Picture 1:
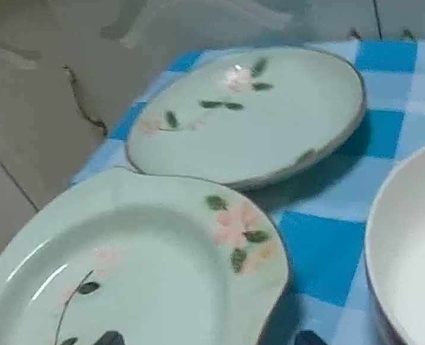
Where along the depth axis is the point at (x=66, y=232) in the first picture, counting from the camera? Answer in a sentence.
The point at (x=66, y=232) in the first picture sits about 9.8 inches away.

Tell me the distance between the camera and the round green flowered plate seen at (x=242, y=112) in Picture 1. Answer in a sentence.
I'd say 12.6 inches.

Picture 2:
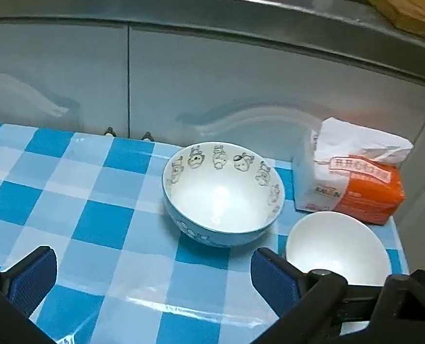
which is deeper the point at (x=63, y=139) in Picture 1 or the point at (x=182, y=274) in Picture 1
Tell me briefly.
Looks like the point at (x=63, y=139) in Picture 1.

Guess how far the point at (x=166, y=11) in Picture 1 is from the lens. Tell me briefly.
About 17.1 inches.

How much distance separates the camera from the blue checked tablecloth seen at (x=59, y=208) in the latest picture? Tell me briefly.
Roughly 13.8 inches from the viewpoint.

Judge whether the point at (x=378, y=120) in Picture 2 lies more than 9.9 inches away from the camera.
Yes.

